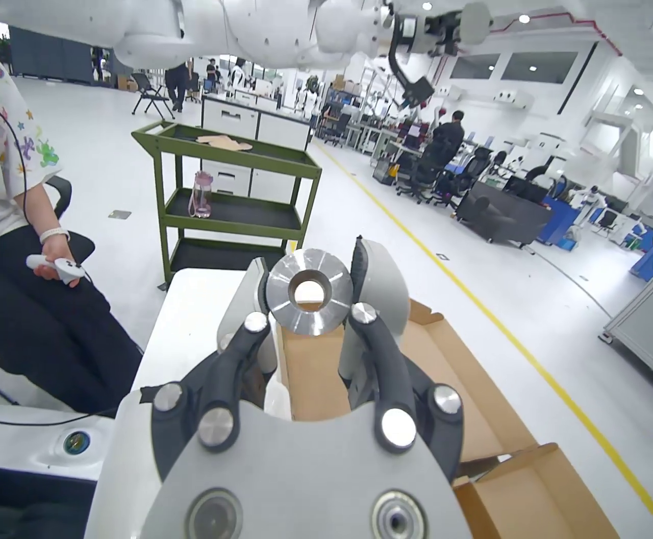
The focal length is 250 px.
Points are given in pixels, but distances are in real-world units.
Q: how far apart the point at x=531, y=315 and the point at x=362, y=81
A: It comes to 578.6cm.
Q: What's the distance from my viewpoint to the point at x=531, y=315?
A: Depth: 187.0cm.
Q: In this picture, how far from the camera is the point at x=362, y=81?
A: Approximately 540.1cm.
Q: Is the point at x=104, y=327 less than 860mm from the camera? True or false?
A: True
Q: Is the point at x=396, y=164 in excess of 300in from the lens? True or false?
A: False
